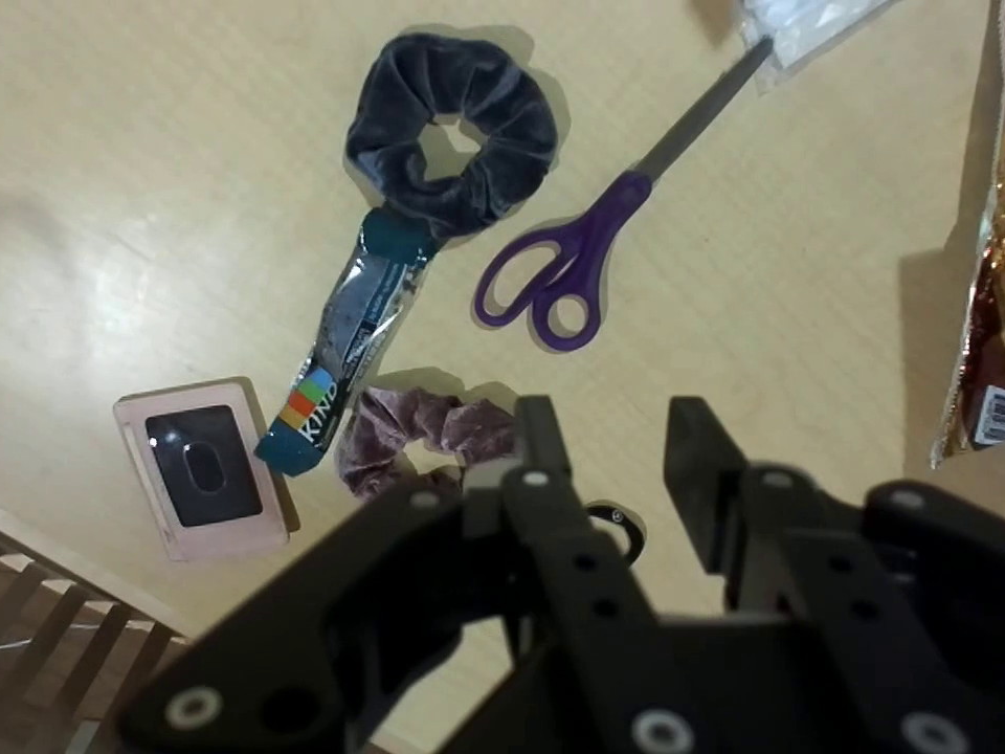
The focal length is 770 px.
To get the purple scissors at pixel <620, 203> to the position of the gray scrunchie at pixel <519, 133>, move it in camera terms 0.053 meters left, 0.030 meters up and 0.019 meters back.
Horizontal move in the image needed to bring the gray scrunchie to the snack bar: left.
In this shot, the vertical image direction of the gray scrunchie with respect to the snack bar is up.
